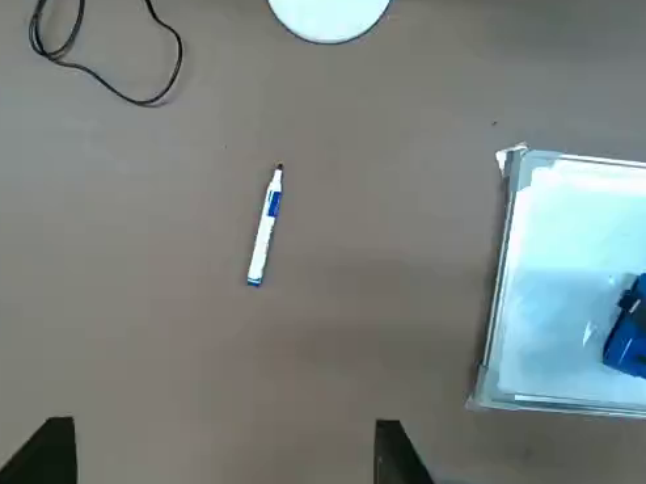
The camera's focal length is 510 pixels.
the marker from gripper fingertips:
0.417 m
